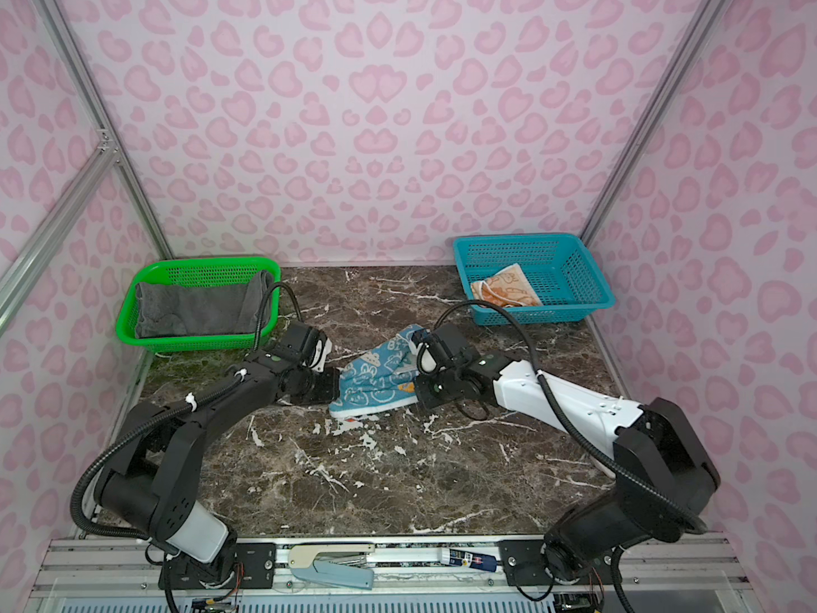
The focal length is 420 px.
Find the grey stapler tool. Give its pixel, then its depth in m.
(344, 562), 0.731 m
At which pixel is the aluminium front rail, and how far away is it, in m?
(436, 562), 0.759 m
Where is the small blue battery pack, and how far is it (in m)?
(484, 562), 0.733 m
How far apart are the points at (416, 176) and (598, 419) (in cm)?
73.6
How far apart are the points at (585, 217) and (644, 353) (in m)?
0.389
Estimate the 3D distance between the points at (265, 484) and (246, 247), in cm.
66.5
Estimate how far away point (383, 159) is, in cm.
101.8
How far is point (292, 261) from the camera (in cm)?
126.0
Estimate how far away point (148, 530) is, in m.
0.439
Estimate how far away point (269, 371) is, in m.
0.632
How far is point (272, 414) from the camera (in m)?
0.937
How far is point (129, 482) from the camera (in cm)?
45.8
